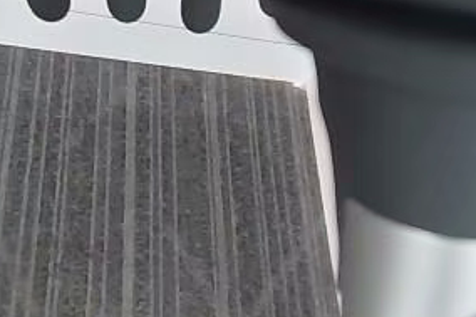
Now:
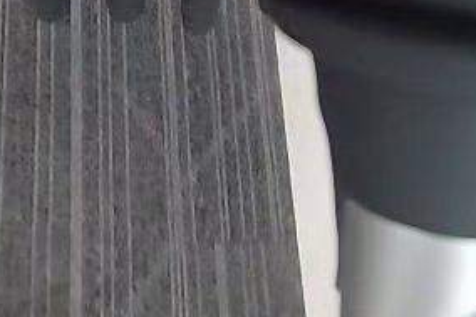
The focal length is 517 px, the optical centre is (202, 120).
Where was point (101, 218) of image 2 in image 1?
out of view
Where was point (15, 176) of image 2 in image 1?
out of view
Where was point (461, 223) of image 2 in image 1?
on the gripper
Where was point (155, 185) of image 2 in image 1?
out of view
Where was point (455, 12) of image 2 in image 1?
on the gripper
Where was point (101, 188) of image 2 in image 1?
out of view
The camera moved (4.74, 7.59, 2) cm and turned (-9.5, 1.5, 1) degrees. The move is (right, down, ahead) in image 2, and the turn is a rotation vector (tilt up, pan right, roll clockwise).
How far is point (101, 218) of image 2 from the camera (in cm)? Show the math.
In image 1: out of view, so can't triangulate
Depth ≈ 58.4 cm
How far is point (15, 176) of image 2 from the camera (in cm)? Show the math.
In image 1: out of view, so can't triangulate
Depth ≈ 57.1 cm
